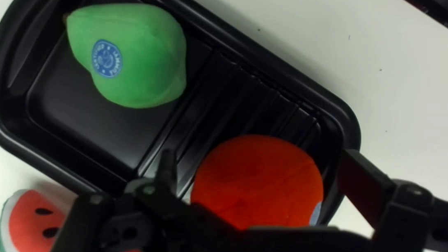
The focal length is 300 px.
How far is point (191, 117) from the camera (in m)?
0.227
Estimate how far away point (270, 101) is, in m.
0.222
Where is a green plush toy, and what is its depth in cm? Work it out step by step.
Position in the image: (140, 58)
Edges: (124, 2), (128, 107)
Size in pixels = √((128 − 124)² + (107 − 2)²) = 105 px
True size ≈ 6.3 cm
Distance from the camera = focal length × true size ÷ size in pixels = 300 × 6.3 ÷ 105 = 18.0 cm
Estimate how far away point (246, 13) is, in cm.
22.3
